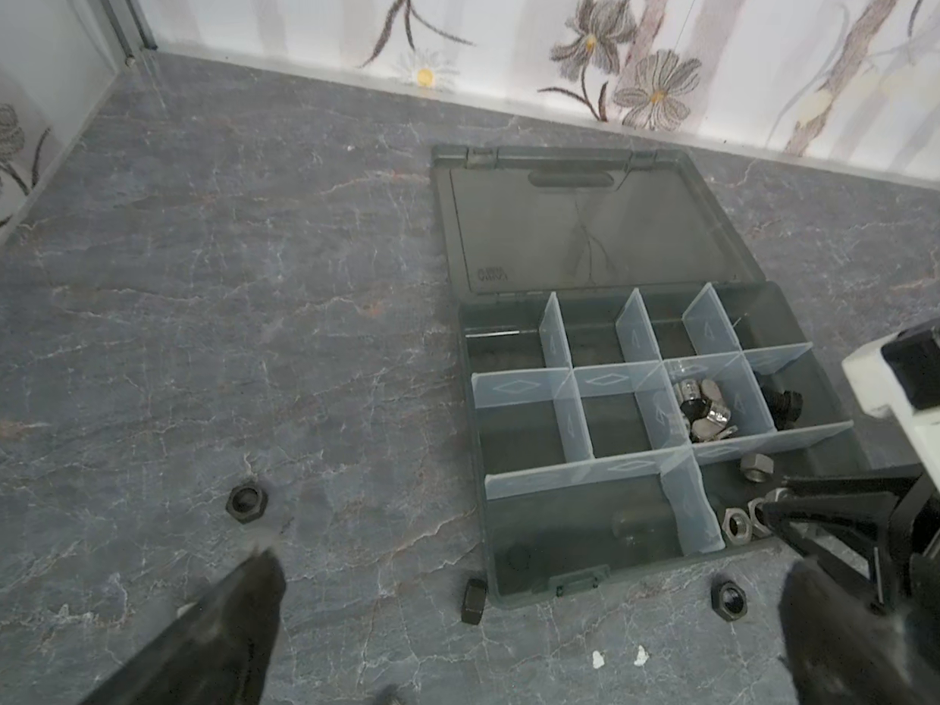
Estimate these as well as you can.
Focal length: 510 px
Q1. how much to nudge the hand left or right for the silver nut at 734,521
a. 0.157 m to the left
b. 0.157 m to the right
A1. b

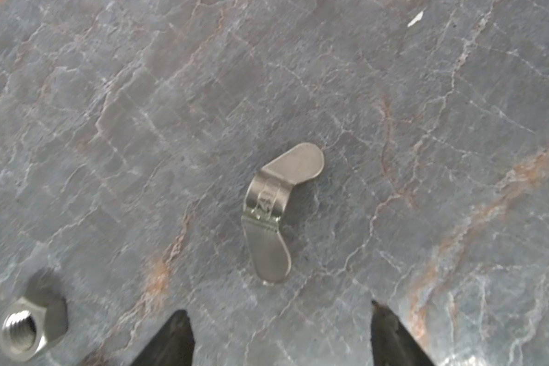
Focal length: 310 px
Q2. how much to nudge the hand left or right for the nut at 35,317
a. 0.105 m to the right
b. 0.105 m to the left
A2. b

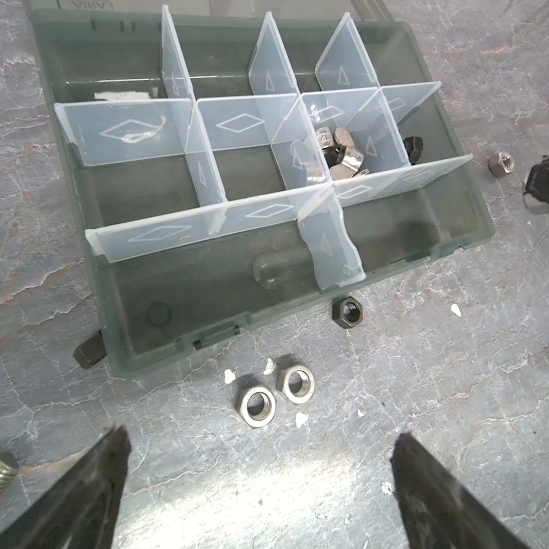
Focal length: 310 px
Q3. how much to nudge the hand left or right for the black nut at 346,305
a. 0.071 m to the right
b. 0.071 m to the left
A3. a

